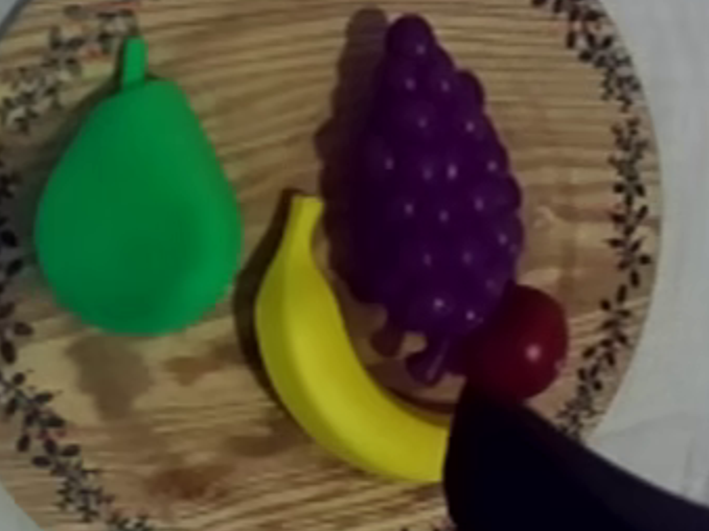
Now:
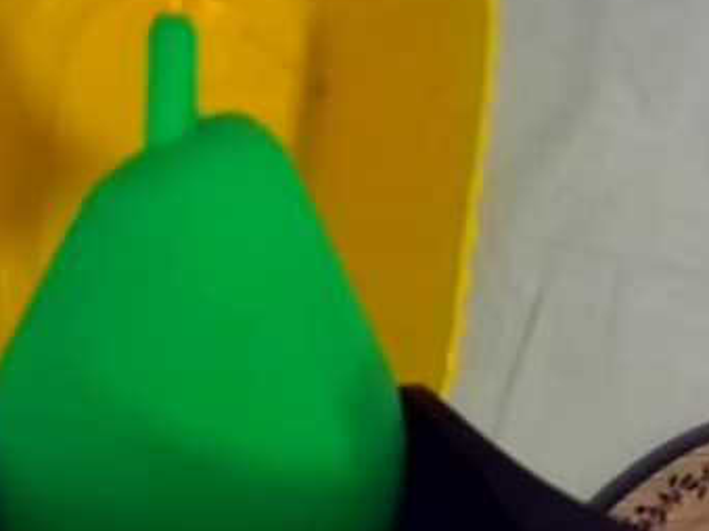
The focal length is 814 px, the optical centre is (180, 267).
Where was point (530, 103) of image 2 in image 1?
out of view
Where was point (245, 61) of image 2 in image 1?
out of view
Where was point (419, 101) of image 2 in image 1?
out of view
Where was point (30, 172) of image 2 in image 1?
out of view
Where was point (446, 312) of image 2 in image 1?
out of view
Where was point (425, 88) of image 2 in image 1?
out of view
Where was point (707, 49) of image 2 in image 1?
out of view
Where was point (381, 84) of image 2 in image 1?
out of view
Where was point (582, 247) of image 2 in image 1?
out of view
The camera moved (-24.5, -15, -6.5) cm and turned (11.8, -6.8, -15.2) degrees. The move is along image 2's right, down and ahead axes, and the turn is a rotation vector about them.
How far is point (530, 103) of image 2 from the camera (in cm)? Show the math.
Match in image 1: out of view, so can't triangulate
Estimated depth ≈ 36.2 cm
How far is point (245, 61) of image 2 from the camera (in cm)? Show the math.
Match in image 1: out of view, so can't triangulate
Estimated depth ≈ 33.4 cm
